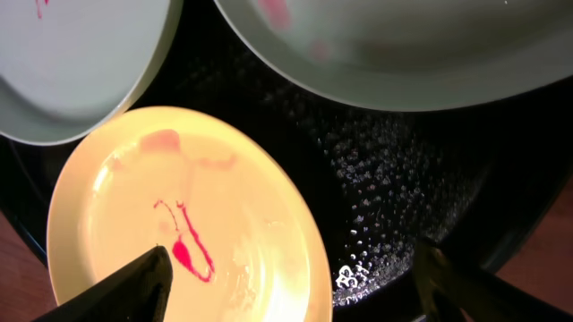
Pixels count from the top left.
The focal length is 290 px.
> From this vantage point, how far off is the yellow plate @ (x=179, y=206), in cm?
17.2 cm from the camera.
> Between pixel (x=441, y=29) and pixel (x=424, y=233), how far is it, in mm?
roughly 91 mm
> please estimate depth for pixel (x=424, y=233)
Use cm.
Depth: 14.1 cm.
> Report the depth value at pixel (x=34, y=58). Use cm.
Depth: 17.1 cm.
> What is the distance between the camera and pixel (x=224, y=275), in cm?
It's roughly 16.8 cm from the lens.
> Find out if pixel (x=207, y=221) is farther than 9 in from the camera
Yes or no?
No
